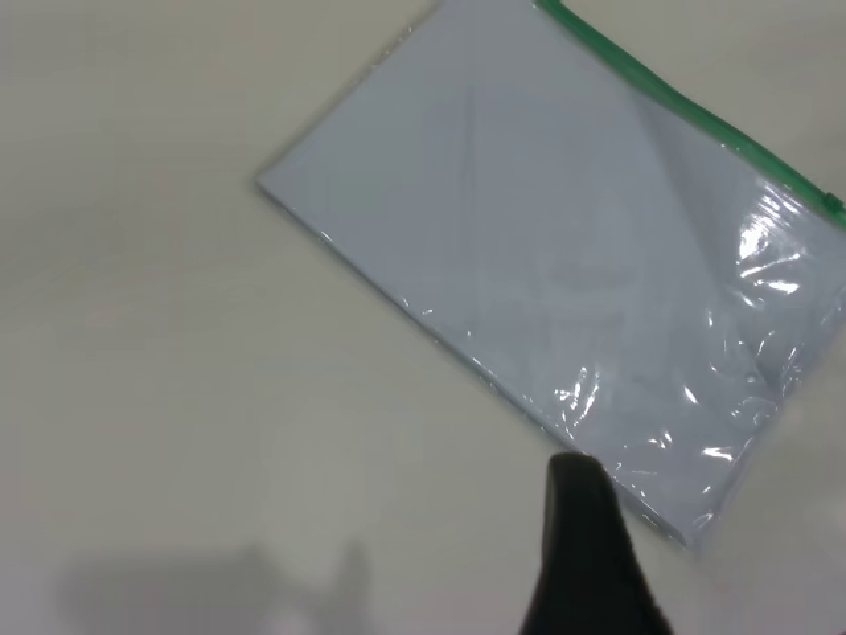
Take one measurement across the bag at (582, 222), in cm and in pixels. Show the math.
Real span ≈ 30.6 cm
Endpoints: (386, 53), (785, 397)
Span in the image = √((785 - 386)² + (397 - 53)²) = 527 px
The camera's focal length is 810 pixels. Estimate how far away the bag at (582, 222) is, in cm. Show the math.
Distance = focal length · real span / span in the image = 810 · 30.6 / 527 = 47.0 cm
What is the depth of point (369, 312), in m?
0.446
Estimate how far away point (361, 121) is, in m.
0.475
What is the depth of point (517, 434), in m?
0.444
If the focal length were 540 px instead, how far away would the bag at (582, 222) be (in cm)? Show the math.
Distance = focal length · real span / span in the image = 540 · 30.6 / 527 = 31.4 cm
